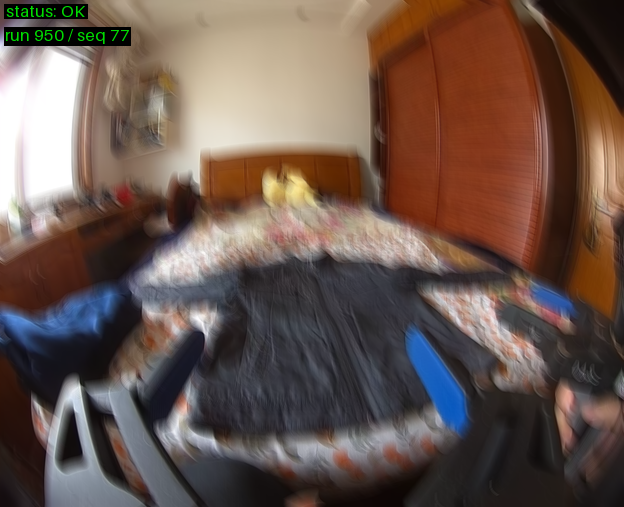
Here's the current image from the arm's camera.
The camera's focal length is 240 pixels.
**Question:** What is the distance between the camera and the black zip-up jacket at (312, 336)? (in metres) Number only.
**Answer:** 0.46

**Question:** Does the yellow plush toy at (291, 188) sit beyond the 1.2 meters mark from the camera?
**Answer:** yes

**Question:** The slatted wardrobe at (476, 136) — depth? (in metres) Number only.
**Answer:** 0.82

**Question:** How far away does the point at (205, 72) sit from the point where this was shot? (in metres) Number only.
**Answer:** 1.57

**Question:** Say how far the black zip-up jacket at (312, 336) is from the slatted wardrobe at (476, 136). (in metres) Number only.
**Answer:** 1.15

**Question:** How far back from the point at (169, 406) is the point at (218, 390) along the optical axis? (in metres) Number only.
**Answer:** 0.22

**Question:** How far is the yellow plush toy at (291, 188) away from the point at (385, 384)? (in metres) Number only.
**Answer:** 1.71

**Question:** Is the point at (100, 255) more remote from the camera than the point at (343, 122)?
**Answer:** no

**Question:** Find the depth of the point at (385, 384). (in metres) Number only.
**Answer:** 0.31

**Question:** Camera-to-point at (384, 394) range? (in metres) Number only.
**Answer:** 0.30

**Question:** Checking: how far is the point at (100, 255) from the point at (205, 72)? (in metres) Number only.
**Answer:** 1.83

